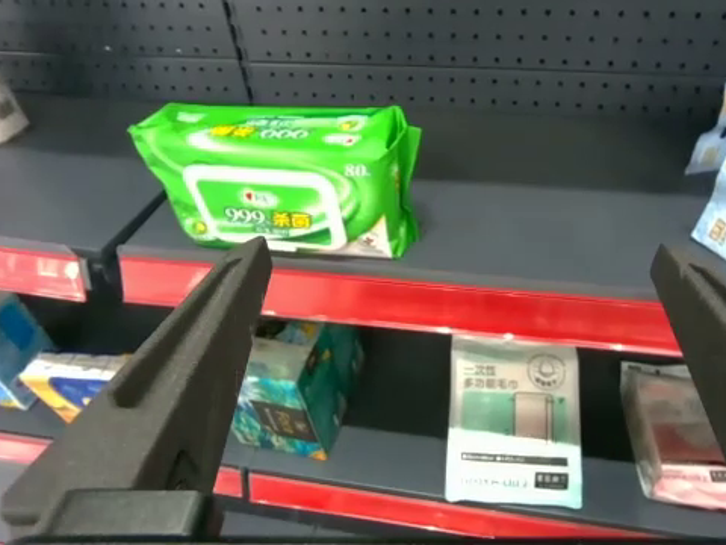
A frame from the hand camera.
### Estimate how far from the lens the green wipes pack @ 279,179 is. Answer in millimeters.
346 mm.

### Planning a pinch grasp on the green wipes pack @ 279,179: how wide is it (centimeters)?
10.9 cm.

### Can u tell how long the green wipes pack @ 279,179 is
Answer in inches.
7.6 in.

